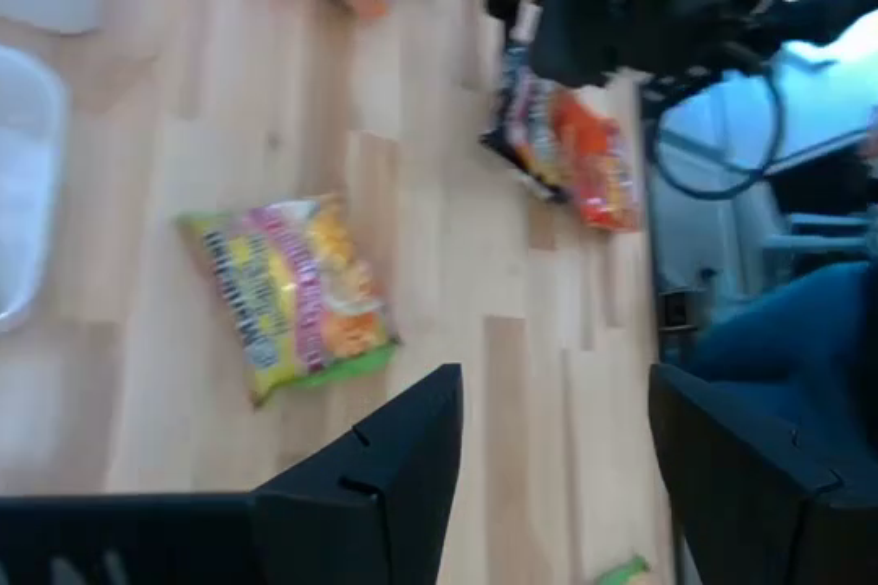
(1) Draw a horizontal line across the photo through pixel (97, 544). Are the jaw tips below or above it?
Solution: above
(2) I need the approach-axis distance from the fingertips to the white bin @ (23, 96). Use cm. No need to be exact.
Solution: 21
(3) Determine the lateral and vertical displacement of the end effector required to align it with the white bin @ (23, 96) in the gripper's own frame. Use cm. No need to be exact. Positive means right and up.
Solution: (-28, 6)
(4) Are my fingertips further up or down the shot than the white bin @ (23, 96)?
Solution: down
